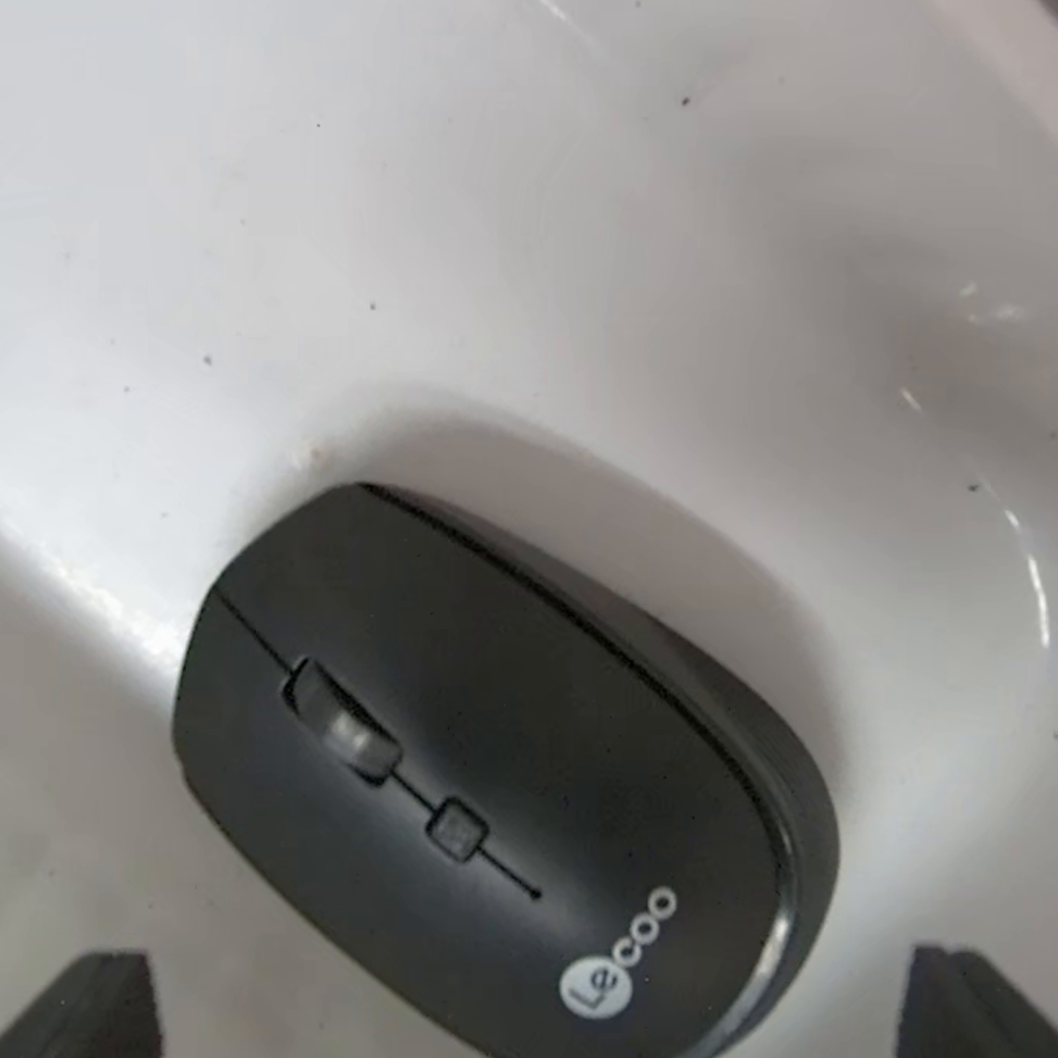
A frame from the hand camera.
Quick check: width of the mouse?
0.059 m
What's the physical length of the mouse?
0.092 m
